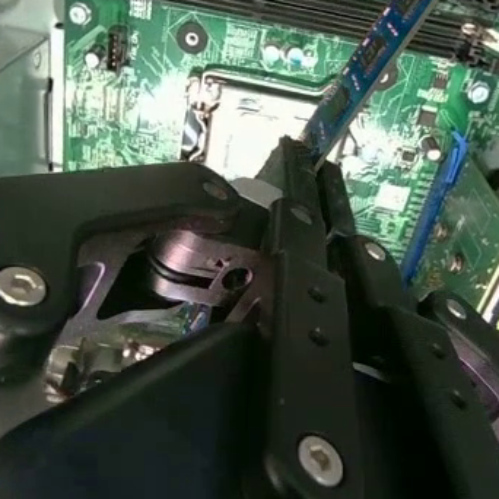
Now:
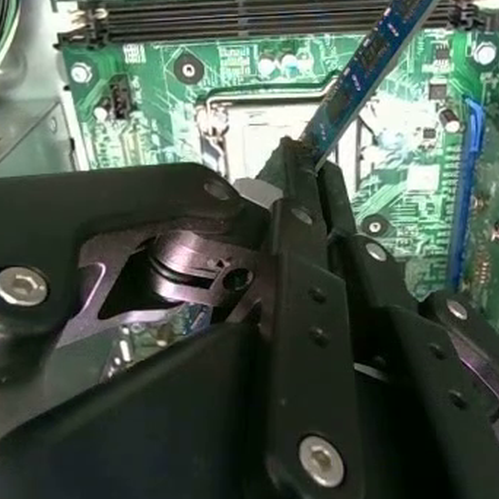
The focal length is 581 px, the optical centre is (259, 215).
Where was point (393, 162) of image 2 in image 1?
[368, 176]
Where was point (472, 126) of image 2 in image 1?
[452, 158]
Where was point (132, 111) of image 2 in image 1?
[123, 66]
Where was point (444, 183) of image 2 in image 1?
[410, 206]
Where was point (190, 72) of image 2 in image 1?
[193, 41]
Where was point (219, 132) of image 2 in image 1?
[207, 108]
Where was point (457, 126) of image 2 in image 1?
[438, 155]
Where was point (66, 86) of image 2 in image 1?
[59, 24]
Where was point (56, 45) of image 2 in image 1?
out of view
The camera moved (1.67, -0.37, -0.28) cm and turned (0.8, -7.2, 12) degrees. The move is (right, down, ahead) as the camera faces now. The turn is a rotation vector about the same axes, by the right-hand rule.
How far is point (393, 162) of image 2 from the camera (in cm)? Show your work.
In image 1: (368, 176)
Lens distortion: small
Corrected for the turn = (368, 176) rotated by (-0.8, 7.2, -12) degrees = (435, 153)
Shift in x = 435 − 393 = 42 px
Pixels from centre = 435 − 259 = 176 px
Depth = (focal length × move right − pixels from centre × move ahead) / shift = (581 × 1.67 − 176 × (-0.28)) / 42 = (970.27 − (-49.28)) / 42 = 1019.55 / 42 = 24.3 cm
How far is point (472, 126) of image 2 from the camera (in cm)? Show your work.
In image 1: (452, 158)
Lens distortion: small
Corrected for the turn = (452, 158) rotated by (-0.8, 7.2, -12) degrees = (520, 115)
Shift in x = 520 − 472 = 48 px
Pixels from centre = 520 − 259 = 261 px
Depth = (focal length × move right − pixels from centre × move ahead) / shift = (581 × 1.67 − 261 × (-0.28)) / 48 = (970.27 − (-73.08)) / 48 = 1043.35 / 48 = 21.7 cm
